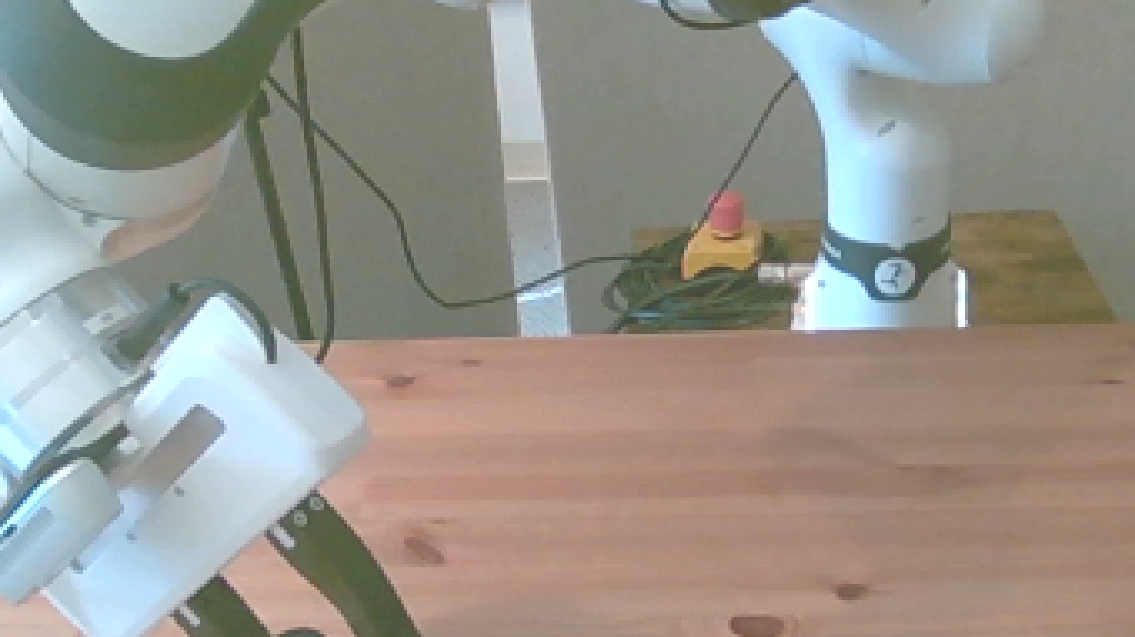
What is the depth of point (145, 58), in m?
0.459
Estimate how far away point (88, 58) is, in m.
0.455
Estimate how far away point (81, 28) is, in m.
0.452
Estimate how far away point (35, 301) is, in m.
0.499
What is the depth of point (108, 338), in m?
0.510
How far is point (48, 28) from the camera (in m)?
0.453
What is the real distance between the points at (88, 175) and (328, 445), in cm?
14.6
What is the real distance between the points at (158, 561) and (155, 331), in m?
0.105
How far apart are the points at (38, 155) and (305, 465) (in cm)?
16.6
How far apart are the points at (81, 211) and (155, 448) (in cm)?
10.9
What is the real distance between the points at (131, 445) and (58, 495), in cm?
5.6
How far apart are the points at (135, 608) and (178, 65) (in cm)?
24.1
